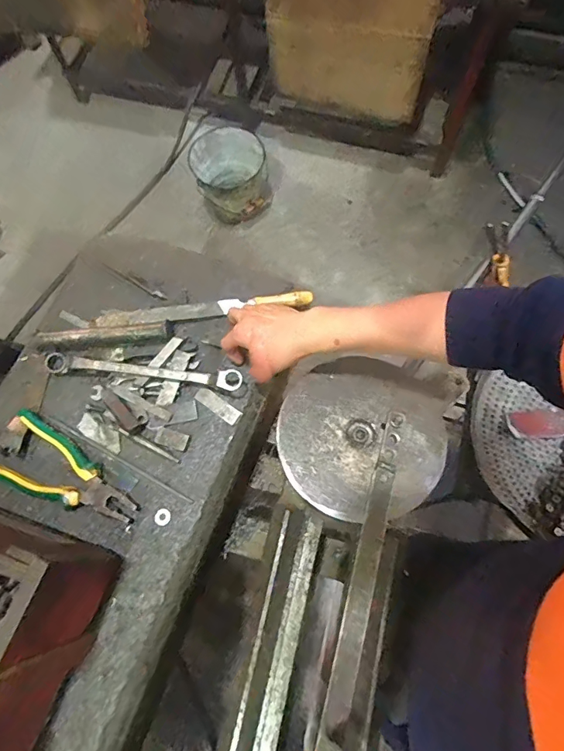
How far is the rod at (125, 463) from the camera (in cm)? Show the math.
Edge pixels: (45, 417), (192, 500)
Physical size ≈ 20.4 cm
Apparent size = sqrt((192 - 45)^2 + (500 - 417)^2) = 169 px
Focal length ≈ 440 px
Depth = focal length * physical size / apparent size = 440 * 20.4 / 169 = 53.1 cm
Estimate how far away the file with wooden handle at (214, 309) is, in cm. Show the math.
Edge pixels: (92, 323), (312, 299)
Physical size ≈ 29.2 cm
Apparent size = sqrt((312 - 92)^2 + (323 - 299)^2) = 221 px
Depth = focal length * physical size / apparent size = 440 * 29.2 / 221 = 58.1 cm
